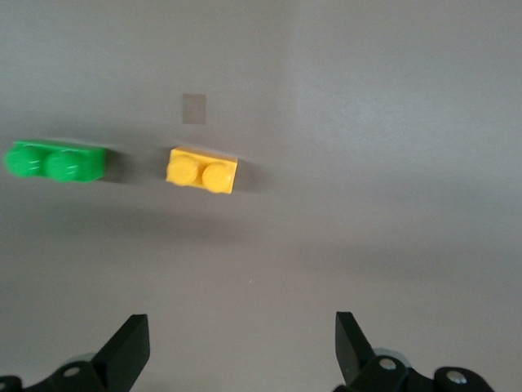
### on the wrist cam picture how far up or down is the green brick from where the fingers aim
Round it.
Estimate: 3 inches up.

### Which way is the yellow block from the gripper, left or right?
From what I can see, left.

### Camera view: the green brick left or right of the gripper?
I'm going with left.

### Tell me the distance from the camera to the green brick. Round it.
It's roughly 11 inches from the lens.

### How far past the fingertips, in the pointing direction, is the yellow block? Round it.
Something like 5 inches.

